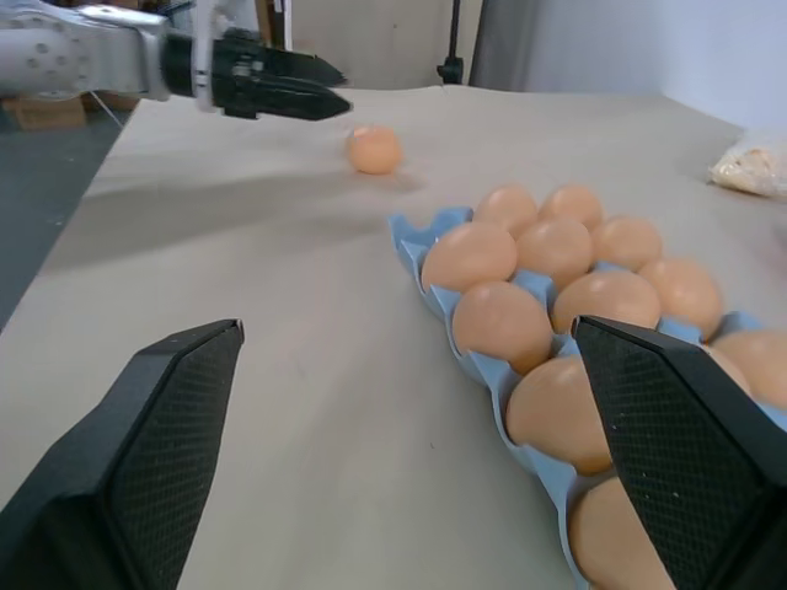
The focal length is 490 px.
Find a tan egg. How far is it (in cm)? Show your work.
Pixel: (501, 322)
Edges: (455, 307), (550, 341)
Size in the image = √((550 - 455)² + (341 - 307)²) = 101 px
True size ≈ 4.4 cm
Distance = focal length × true size / size in the image = 490 × 4.4 / 101 = 21.3 cm
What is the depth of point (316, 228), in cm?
36.2
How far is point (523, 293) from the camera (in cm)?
22.2
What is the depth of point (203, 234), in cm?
34.6
